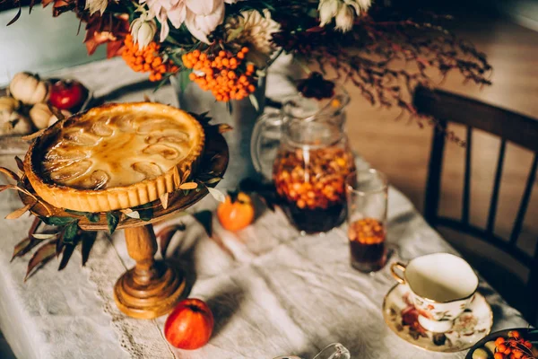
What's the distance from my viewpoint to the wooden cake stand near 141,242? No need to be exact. 1062 millimetres
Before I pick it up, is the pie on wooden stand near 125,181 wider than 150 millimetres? yes
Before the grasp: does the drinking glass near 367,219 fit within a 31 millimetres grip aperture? no
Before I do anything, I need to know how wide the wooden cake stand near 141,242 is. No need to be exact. 276 millimetres
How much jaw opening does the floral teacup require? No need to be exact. 95 millimetres
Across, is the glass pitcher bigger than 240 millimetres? no
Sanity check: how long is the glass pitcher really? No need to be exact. 205 millimetres
